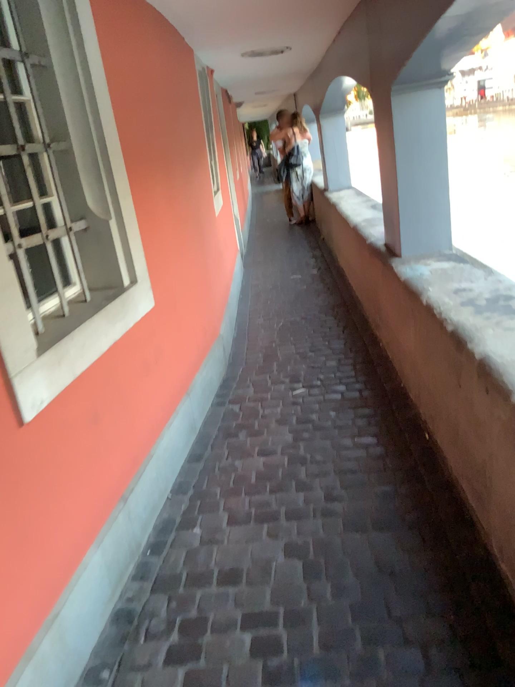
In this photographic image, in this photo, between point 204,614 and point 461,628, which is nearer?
point 461,628

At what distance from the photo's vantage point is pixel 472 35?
2178 mm

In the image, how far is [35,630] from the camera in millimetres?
1421

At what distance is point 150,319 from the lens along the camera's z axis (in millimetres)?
2381

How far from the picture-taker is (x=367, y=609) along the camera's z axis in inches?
65.2

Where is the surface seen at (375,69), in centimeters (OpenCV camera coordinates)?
(60, -134, 287)

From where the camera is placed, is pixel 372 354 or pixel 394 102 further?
pixel 372 354

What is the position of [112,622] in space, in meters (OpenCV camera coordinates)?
(-0.44, 0.88, 1.75)

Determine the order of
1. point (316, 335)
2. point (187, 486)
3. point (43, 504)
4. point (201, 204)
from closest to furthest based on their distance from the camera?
1. point (43, 504)
2. point (187, 486)
3. point (201, 204)
4. point (316, 335)

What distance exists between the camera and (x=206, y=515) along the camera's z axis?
86.1 inches

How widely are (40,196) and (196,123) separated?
6.02ft

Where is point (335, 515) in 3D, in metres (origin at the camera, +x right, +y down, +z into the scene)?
(0.29, 0.65, 2.07)

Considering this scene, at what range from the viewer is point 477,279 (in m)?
2.51

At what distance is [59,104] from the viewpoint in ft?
6.52

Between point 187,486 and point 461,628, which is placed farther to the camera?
point 187,486

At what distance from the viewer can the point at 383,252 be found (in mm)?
3471

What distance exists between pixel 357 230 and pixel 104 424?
10.7ft

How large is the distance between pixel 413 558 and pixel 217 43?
339cm

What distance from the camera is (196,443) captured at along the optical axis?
270 centimetres

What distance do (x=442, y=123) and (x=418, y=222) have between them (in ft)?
1.67

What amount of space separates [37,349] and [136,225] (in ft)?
2.72

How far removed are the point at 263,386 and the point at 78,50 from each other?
191cm

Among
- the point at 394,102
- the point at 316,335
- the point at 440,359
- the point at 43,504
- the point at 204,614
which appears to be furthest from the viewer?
the point at 316,335
